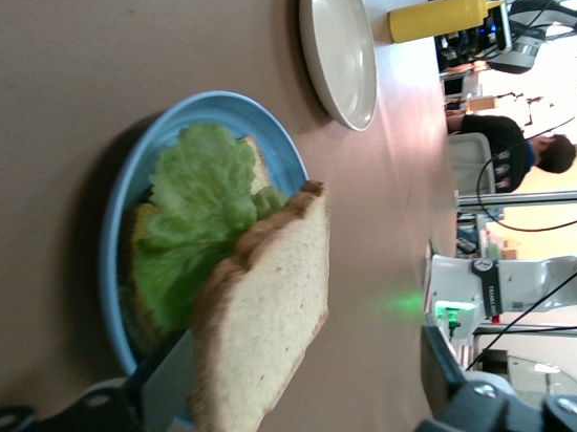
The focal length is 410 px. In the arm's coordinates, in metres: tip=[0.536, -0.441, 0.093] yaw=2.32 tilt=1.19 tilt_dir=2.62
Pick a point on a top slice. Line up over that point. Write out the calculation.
Top slice: at (264, 332)
Where the gripper would land: (211, 332)
Error right in the image ≈ 0.043 m
Error up in the image ≈ -0.007 m
Image right, in the arm's axes = (cos(yaw), sin(yaw)) = (cos(2.32), sin(2.32)) = (-0.681, 0.732)
Image up, in the arm's axes = (-sin(yaw), cos(yaw)) = (-0.732, -0.681)
Move = error right · image right + error up · image up = 0.043 · (-0.681, 0.732) + (-0.007) · (-0.732, -0.681) = (-0.024, 0.036) m
Goal = tip + move = (0.536, -0.441) + (-0.024, 0.036) = (0.512, -0.405) m
Length of the move = √((-0.024)² + 0.036²) = 0.043 m
Lined up to begin with (within 0.02 m)? 0.043 ≥ 0.02, so no
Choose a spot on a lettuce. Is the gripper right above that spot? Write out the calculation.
Lettuce: at (199, 212)
Where the gripper would land: (211, 332)
Error right in the image ≈ 0.022 m, ignoring height (the point only appears left of the landing spot because of the viewpoint)
Error up in the image ≈ 0.059 m
Image right, in the arm's axes = (cos(yaw), sin(yaw)) = (cos(2.32), sin(2.32)) = (-0.681, 0.732)
Image up, in the arm's axes = (-sin(yaw), cos(yaw)) = (-0.732, -0.681)
Move = error right · image right + error up · image up = 0.022 · (-0.681, 0.732) + 0.059 · (-0.732, -0.681) = (-0.058, -0.024) m
Goal = tip + move = (0.536, -0.441) + (-0.058, -0.024) = (0.478, -0.465) m
Length of the move = √((-0.058)² + (-0.024)²) = 0.063 m
Lined up (within 0.02 m)? 0.063 ≥ 0.02, so no
